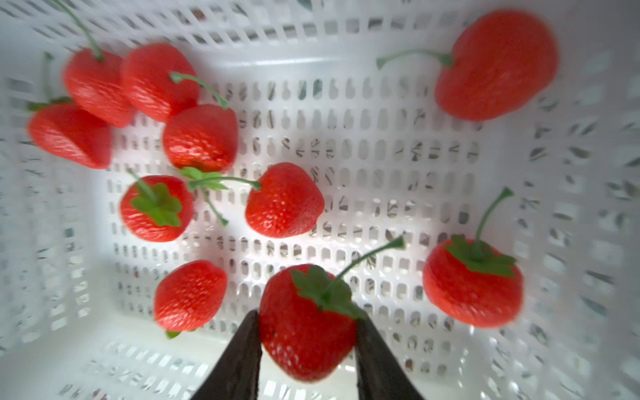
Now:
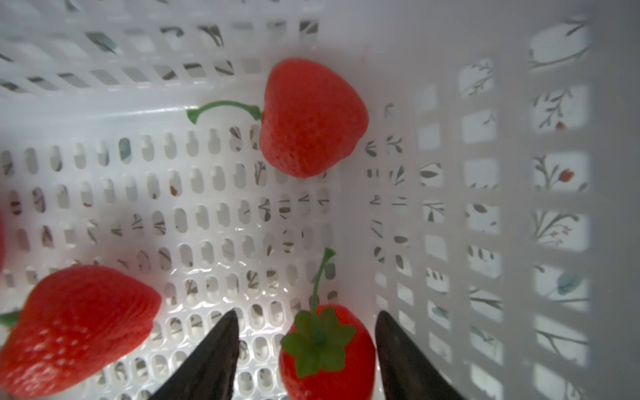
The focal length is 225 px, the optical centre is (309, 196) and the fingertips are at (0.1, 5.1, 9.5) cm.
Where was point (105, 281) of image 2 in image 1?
[305, 177]
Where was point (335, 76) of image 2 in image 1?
[543, 27]
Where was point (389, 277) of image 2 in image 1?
[536, 224]
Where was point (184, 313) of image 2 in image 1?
[336, 221]
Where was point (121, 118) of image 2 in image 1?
[320, 63]
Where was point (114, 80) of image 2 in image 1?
[315, 32]
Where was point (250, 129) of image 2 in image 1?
[417, 80]
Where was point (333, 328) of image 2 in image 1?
[488, 255]
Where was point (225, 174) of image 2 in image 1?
[389, 117]
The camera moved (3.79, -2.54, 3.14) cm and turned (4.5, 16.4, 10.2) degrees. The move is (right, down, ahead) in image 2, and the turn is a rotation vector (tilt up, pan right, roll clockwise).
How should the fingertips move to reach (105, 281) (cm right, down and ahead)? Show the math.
Same point in image 1: (305, 177)
Lens distortion: small
Corrected for the turn = (305, 177) rotated by (-4.5, -16.4, -10.2) degrees = (237, 201)
Disparity in x = 237 - 105 = 132 px
Pixels from centre = 237 - 309 = -72 px
Depth = (focal length * move right - pixels from centre * move ahead) / disparity = (225 * 3.79 - (-72) * 3.14) / 132 = (852.75 - (-226.08)) / 132 = 1078.83 / 132 = 8.2 cm
Right of the camera ~ -7.5 cm
Down from the camera ~ 2.9 cm
Offset = (right, down, depth) - fingertips = (-7.5, 2.9, 8.2) - (0.1, 5.1, 9.5) = (-7.6, -2.2, -1.3) cm
Between the fingers? no
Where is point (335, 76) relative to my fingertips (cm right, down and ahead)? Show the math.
Same point in image 1: (543, 27)
Lens distortion: small
Corrected for the turn = (543, 27) rotated by (-4.5, -16.4, -10.2) degrees = (408, 56)
Disparity in x = 408 - 335 = 73 px
Pixels from centre = 408 - 309 = 99 px
Depth = (focal length * move right - pixels from centre * move ahead) / disparity = (225 * 3.79 - 99 * 3.14) / 73 = (852.75 - 310.86) / 73 = 541.89 / 73 = 7.4 cm
Right of the camera ~ 0.9 cm
Down from the camera ~ -3.7 cm
Offset = (right, down, depth) - fingertips = (0.9, -3.7, 7.4) - (0.1, 5.1, 9.5) = (0.8, -8.8, -2.1) cm
Between the fingers? no
